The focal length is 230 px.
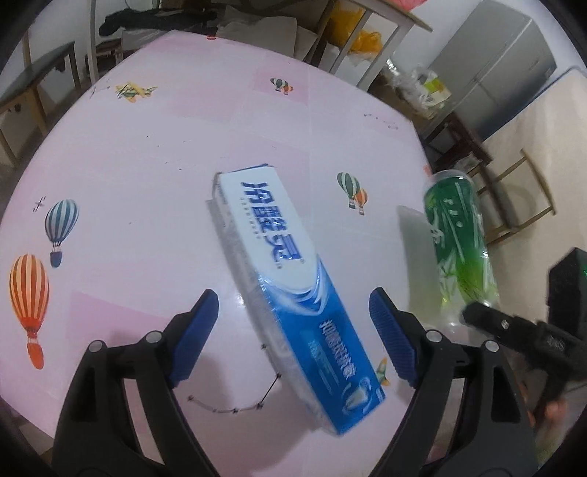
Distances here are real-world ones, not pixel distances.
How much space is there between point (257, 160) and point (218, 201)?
0.250ft

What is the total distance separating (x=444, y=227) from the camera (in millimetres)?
190

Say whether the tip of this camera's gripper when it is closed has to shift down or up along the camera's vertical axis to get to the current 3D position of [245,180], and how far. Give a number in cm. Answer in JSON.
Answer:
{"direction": "up", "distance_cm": 7.2}

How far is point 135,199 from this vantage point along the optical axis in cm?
15.2

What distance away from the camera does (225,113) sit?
230 mm

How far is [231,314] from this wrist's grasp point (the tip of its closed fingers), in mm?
51

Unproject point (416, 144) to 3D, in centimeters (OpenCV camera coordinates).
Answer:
(24.1, -17.7, 37.5)

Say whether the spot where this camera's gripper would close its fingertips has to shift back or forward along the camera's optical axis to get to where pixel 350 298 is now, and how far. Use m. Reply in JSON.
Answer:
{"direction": "forward", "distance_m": 0.053}

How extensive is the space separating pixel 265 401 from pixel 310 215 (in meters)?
0.161

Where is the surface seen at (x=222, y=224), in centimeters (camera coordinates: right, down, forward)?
(-5.7, -0.8, 17.2)

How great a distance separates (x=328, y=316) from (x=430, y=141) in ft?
5.293

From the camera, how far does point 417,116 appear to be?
1107mm

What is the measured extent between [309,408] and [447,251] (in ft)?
0.594

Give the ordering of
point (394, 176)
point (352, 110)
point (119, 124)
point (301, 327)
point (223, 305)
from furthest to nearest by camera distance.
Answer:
point (352, 110) > point (394, 176) > point (119, 124) > point (223, 305) > point (301, 327)

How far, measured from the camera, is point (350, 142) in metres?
0.285

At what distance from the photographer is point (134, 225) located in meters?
0.144

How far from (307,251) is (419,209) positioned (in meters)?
0.215

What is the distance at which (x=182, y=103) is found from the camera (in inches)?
8.48

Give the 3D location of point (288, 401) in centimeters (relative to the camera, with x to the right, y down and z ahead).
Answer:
(-0.4, 12.0, 12.9)

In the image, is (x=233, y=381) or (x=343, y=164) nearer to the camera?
(x=233, y=381)

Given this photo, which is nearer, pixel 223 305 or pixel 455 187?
pixel 223 305

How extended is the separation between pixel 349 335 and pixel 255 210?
0.103 meters

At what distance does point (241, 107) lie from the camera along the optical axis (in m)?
0.243

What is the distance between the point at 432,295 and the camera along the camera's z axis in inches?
8.64

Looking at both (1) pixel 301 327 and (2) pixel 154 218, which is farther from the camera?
(2) pixel 154 218

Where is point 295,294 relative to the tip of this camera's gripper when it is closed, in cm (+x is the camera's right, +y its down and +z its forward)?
(0.1, 0.2, 0.1)

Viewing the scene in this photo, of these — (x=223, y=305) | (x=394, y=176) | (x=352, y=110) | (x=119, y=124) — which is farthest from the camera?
(x=352, y=110)
